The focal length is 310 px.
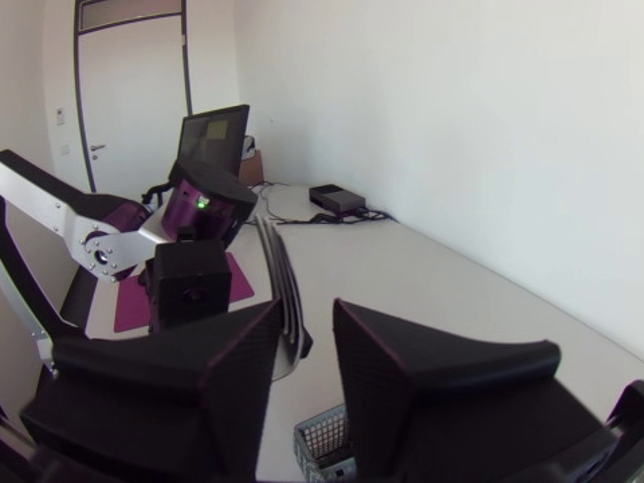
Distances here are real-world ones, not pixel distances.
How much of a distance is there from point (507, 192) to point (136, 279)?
1014 mm

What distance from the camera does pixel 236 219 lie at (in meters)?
0.230

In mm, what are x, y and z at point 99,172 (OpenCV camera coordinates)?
(-1929, -580, 2094)

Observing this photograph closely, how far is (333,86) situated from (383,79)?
32.7 cm

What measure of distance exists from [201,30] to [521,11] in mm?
2582

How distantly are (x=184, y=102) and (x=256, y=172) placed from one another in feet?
3.145

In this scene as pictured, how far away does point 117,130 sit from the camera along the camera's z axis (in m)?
2.050

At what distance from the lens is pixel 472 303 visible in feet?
2.027

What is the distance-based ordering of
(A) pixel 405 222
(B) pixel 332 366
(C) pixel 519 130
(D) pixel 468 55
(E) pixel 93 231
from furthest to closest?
(A) pixel 405 222 > (D) pixel 468 55 > (C) pixel 519 130 > (B) pixel 332 366 > (E) pixel 93 231

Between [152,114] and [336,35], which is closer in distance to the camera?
[336,35]

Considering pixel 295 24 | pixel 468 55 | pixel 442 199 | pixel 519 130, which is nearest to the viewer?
pixel 519 130

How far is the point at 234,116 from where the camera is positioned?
86.6 cm

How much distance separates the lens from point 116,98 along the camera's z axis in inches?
76.35

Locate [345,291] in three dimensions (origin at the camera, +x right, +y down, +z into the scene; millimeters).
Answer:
(54, 116, 699)

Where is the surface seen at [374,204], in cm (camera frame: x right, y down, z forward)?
(20.4, -14.0, 115.4)

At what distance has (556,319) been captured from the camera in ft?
1.710

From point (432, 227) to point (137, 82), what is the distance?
8.324ft

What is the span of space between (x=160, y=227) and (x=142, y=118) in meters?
2.560

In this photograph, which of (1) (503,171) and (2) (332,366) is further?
(1) (503,171)

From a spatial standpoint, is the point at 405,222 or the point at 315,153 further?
the point at 315,153

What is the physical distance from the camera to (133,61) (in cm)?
188.5

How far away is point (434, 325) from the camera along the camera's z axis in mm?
572

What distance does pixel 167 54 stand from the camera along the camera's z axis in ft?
6.568
